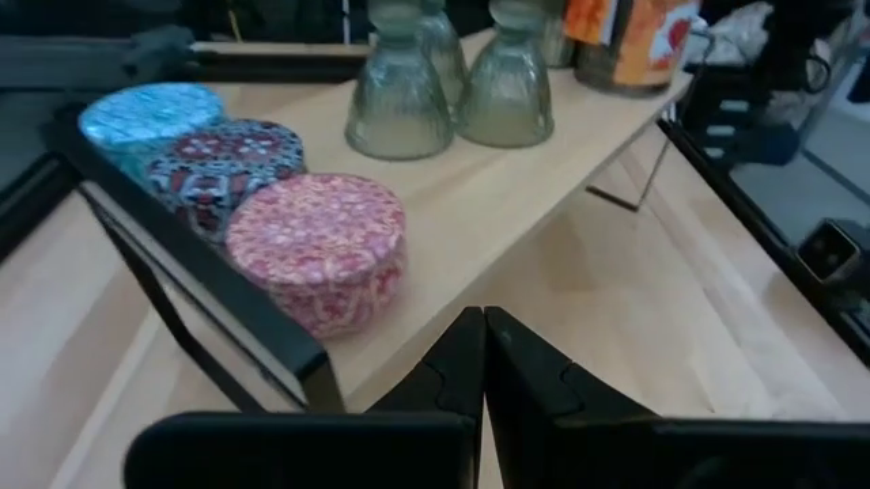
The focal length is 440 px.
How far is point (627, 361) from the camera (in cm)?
33.1
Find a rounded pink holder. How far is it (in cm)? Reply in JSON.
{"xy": [316, 235], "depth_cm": 14.9}
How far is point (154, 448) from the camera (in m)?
0.04
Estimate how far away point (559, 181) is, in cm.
24.6
